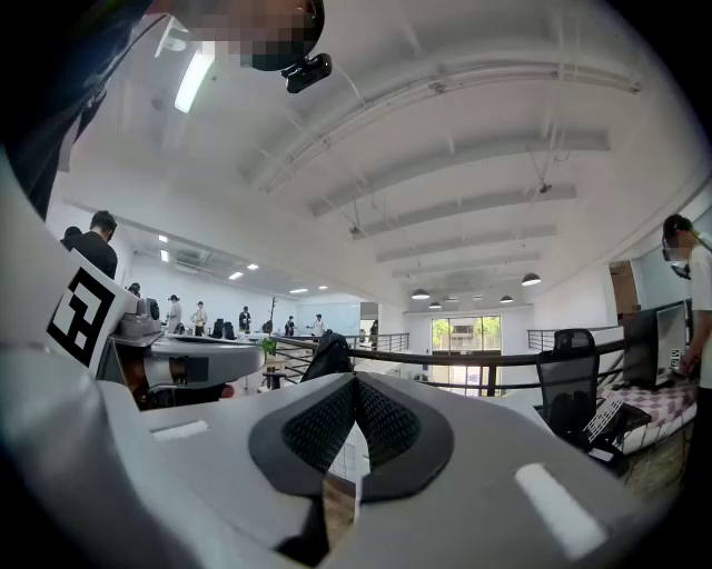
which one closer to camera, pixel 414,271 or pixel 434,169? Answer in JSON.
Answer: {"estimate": "pixel 434,169"}
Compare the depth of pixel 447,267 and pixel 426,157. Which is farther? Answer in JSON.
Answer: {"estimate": "pixel 447,267"}
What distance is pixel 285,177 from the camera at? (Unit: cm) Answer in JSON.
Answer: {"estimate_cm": 214}
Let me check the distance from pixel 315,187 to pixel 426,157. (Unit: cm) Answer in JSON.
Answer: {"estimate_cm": 187}
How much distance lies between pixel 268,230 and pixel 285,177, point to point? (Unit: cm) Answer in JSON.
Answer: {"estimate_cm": 93}
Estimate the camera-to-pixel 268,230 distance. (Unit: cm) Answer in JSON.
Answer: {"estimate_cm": 261}
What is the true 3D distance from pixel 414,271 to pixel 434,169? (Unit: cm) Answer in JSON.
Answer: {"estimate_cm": 369}
